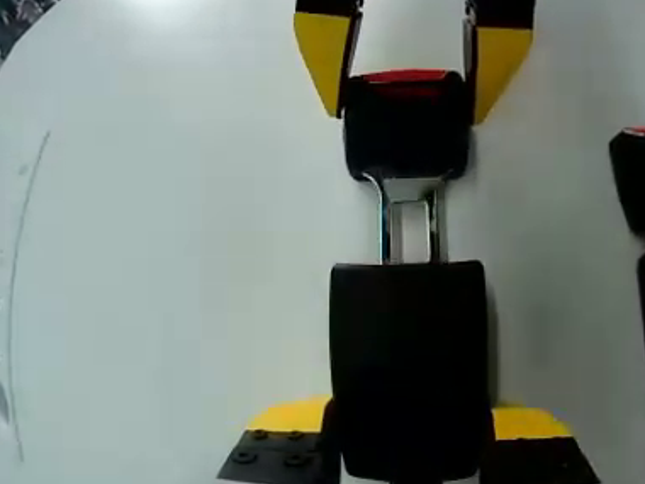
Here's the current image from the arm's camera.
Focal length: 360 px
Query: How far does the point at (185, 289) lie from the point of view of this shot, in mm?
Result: 163 millimeters
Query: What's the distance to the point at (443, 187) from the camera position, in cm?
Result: 14.1 centimeters
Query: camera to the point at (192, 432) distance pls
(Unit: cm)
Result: 14.6 centimeters
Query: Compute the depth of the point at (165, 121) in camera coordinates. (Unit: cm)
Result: 19.7 centimeters
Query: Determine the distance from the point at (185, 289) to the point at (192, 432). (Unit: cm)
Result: 6.7 centimeters
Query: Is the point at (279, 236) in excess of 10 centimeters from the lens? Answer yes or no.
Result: Yes
